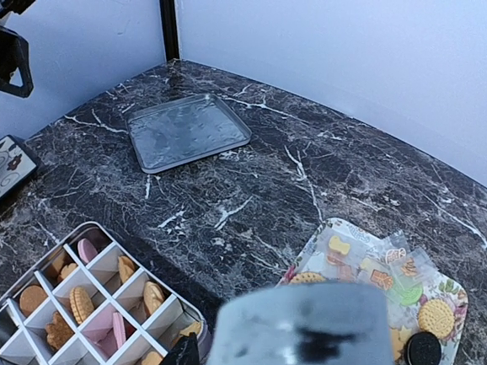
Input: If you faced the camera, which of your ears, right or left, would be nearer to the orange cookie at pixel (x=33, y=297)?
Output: Right.
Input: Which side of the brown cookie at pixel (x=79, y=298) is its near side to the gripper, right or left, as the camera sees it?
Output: Right.
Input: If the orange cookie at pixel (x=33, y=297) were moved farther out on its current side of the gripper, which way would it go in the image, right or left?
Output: Left.
